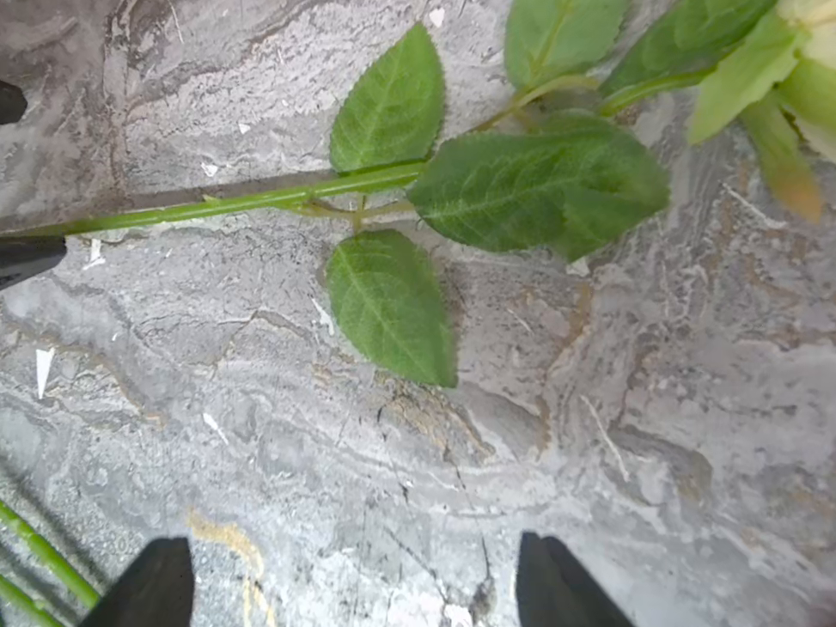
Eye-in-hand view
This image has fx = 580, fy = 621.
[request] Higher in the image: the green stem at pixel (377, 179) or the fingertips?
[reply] the green stem at pixel (377, 179)
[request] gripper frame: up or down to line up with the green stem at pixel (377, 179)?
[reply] up
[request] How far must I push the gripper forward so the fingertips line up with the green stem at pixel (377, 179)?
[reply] 11.0 centimetres
